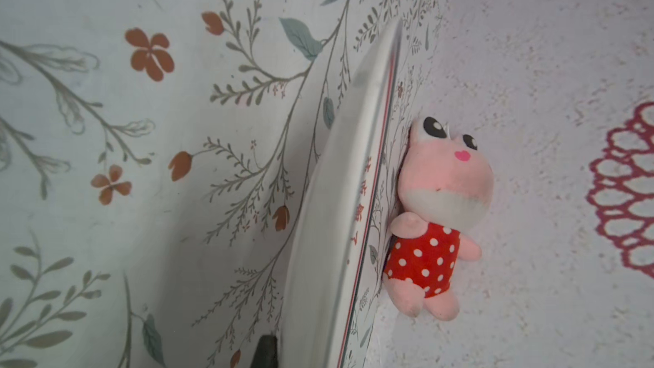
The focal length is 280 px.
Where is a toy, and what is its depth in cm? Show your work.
Location: (446, 179)
Opposite edges: (423, 308), (454, 135)
Apparent size = √((454 − 423)² + (308 − 135)²) = 176 px
Actual size ≈ 18.6 cm
Depth = focal length × actual size / apparent size = 280 × 18.6 / 176 = 29.6 cm
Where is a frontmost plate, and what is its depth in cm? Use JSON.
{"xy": [301, 332], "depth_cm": 7.3}
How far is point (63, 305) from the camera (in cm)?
9.2
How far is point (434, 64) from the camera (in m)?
0.372
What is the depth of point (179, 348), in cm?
13.1
